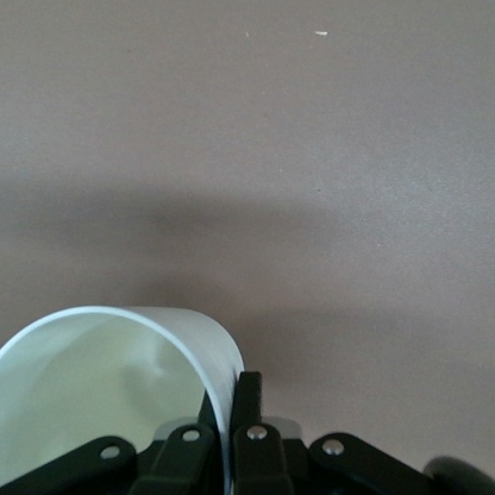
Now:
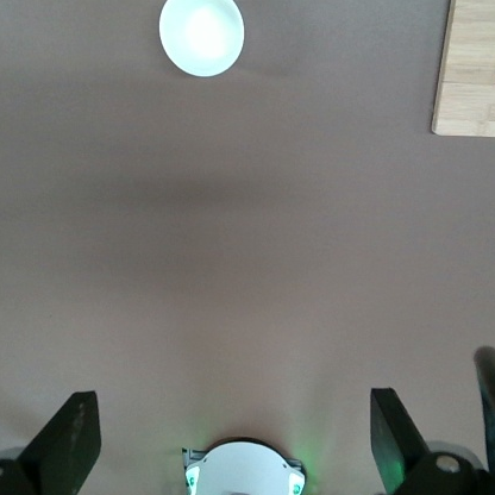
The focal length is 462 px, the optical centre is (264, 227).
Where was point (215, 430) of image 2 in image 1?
out of view
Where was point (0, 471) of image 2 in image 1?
on the gripper
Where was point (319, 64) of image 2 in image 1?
[436, 435]
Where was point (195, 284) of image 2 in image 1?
out of view
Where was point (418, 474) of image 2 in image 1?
on the gripper
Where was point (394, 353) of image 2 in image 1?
out of view
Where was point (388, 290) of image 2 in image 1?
out of view
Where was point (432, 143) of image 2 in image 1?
out of view
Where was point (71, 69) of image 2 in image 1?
out of view
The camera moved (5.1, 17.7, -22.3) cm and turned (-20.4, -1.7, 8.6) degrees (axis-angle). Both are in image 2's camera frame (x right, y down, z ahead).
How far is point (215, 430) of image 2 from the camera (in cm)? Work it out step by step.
Match in image 1: out of view, so can't triangulate
Estimated depth ≈ 70.3 cm
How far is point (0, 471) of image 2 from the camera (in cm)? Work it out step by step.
Match in image 1: it moves with the camera, so can't triangulate
Estimated depth ≈ 10.4 cm
